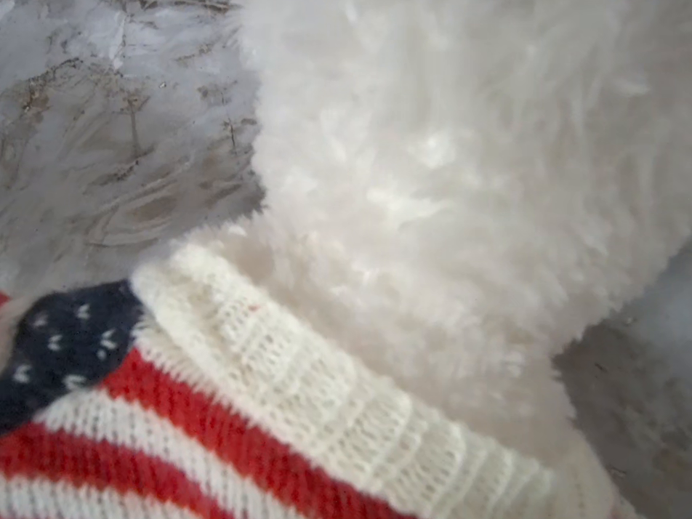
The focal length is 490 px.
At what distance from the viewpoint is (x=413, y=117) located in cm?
8.5

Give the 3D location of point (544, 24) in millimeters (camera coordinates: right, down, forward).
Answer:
(31, -34, 79)

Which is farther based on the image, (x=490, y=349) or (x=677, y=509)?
(x=677, y=509)

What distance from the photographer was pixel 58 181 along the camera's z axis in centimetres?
25.0

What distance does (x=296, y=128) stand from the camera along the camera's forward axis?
97mm

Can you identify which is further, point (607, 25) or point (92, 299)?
point (92, 299)

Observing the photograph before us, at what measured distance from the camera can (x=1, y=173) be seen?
268mm

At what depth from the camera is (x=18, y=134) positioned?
273mm

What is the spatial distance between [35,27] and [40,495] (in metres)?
0.292

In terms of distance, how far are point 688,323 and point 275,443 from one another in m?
0.122

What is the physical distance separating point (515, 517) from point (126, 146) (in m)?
0.226

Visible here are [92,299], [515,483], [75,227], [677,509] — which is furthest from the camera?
[75,227]

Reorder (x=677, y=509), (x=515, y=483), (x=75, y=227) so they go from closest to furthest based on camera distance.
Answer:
(x=515, y=483) → (x=677, y=509) → (x=75, y=227)

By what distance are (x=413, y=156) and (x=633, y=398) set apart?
0.329 feet

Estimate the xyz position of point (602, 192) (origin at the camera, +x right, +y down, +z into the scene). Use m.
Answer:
(0.044, -0.010, 0.083)

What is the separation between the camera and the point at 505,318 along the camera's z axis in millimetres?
85

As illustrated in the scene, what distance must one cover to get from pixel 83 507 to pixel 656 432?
139 mm

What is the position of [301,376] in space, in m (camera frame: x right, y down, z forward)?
(-0.007, 0.019, 0.082)

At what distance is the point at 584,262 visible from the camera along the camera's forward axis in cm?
8.5

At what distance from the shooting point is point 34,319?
10.1 centimetres

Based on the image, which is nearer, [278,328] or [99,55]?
[278,328]

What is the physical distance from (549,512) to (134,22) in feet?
0.914

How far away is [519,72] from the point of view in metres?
0.080
